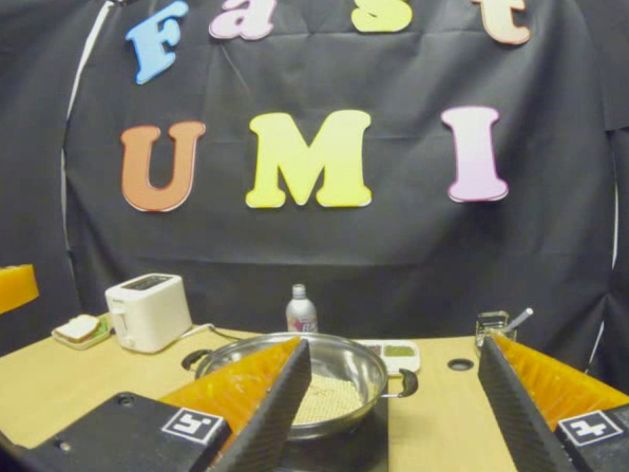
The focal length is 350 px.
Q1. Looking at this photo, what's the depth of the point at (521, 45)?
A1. around 0.761 meters

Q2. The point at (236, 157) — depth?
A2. around 0.971 meters

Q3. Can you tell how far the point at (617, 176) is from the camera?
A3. around 0.683 meters

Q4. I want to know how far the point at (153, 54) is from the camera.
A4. around 0.985 meters

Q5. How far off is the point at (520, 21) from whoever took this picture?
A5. around 0.755 meters

